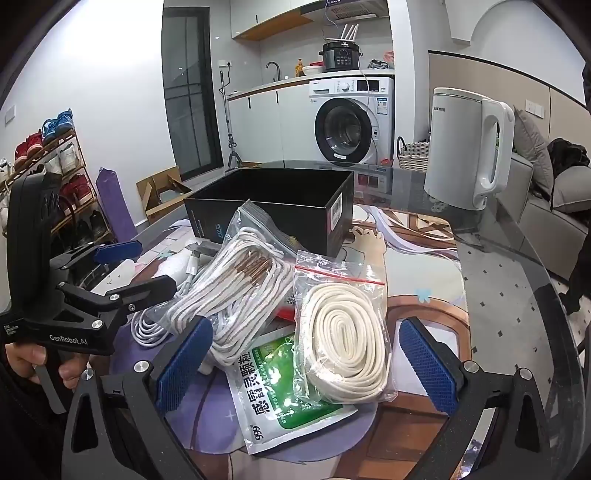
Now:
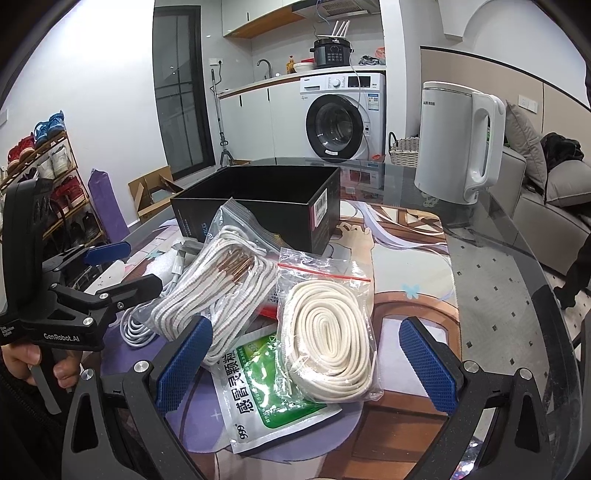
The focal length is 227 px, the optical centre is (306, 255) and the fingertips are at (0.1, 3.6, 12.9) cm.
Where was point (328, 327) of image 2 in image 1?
[344, 329]
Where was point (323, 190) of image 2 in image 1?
[338, 194]
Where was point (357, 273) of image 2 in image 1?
[371, 277]
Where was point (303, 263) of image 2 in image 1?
[319, 265]
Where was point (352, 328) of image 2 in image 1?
[368, 330]
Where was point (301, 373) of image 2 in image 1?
[320, 374]
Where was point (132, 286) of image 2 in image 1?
[145, 288]
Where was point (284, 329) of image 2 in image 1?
[302, 331]
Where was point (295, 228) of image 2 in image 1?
[312, 231]
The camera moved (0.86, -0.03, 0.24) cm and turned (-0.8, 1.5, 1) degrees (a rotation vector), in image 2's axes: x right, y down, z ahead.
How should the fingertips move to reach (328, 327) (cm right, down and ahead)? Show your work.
Match in image 1: (344, 329)
Lens distortion: too large to triangulate
Depth ≈ 14.5 cm
Right of the camera ≈ 1.4 cm
Down from the camera ≈ 4.8 cm
Offset = (right, down, depth) − fingertips = (1.4, 4.8, 14.5) − (0.1, 3.6, 12.9) = (1.3, 1.2, 1.6) cm
Between the fingers? maybe
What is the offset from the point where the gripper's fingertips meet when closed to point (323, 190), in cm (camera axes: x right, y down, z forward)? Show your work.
Match in image 1: (338, 194)
Lens distortion: small
Without the rotation = (338, 194) rotated by (0.8, -1.5, -1) degrees = (331, 190)
Disparity in x = 331 − 323 = 8 px, too small to triangulate
Depth ≈ 20.9 cm
Right of the camera ≈ 1.6 cm
Down from the camera ≈ -6.2 cm
Offset = (right, down, depth) − fingertips = (1.6, -6.2, 20.9) − (0.1, 3.6, 12.9) = (1.5, -9.8, 8.0) cm
Between the fingers? no
